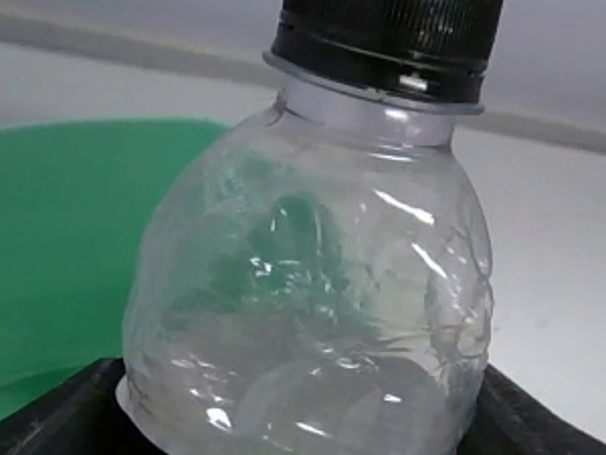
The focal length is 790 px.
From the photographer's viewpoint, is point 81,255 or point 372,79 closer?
point 372,79

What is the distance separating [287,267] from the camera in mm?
108

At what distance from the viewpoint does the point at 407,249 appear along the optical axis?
4.39 inches

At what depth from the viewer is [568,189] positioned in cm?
72.6

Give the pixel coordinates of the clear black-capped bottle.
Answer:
(314, 336)

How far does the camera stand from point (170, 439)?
10.8 cm

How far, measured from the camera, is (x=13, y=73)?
608mm

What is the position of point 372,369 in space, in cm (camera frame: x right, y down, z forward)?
(1.0, 1.9, 10.7)

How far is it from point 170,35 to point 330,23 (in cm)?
58.1

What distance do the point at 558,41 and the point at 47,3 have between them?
1.368 feet

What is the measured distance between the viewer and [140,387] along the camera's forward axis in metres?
0.11

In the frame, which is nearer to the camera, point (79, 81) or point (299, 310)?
point (299, 310)

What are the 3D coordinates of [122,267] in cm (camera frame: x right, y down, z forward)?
(-9.5, 2.2, 41.9)

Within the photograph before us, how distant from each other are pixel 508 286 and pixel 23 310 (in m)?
0.39

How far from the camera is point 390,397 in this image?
0.354 feet

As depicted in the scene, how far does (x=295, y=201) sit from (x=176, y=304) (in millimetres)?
23

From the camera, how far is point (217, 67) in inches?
26.43

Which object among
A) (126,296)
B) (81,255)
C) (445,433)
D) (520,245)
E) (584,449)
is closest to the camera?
(584,449)
